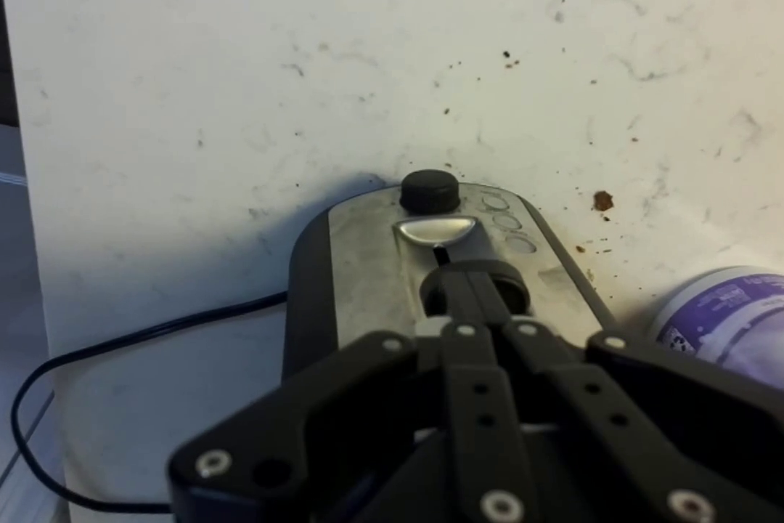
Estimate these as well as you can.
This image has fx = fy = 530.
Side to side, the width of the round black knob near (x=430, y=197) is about 2.9 cm.
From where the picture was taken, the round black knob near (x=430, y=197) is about 26.6 cm away.
